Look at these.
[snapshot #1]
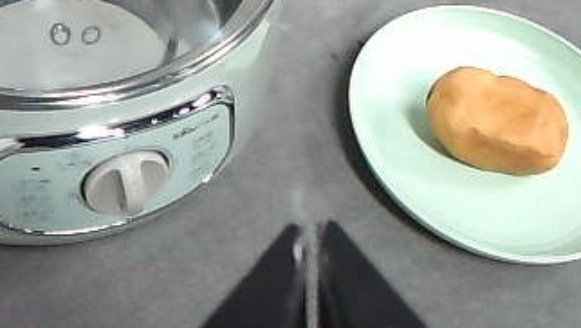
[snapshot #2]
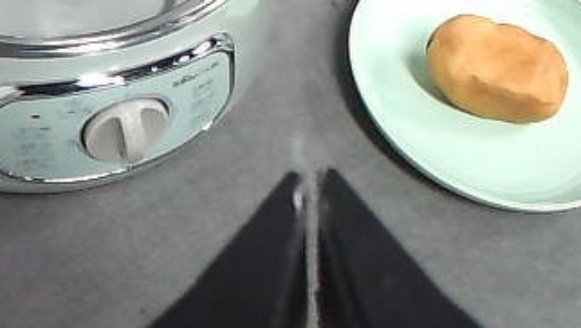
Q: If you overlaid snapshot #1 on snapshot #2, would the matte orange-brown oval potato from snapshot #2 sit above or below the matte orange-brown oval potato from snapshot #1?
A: Above.
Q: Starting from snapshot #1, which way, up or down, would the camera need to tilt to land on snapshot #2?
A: Down.
